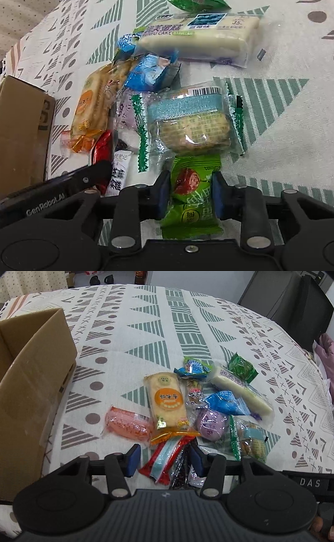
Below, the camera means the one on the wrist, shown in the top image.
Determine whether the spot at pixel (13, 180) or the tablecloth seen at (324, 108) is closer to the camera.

The tablecloth seen at (324, 108)

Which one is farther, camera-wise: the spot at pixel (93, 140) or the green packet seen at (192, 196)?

The spot at pixel (93, 140)

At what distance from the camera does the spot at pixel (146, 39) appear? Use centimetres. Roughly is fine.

About 21 centimetres

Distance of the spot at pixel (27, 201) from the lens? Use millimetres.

About 120 millimetres

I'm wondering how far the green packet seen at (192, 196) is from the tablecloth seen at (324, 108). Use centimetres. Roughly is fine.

About 10 centimetres

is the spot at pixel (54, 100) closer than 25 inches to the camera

Yes

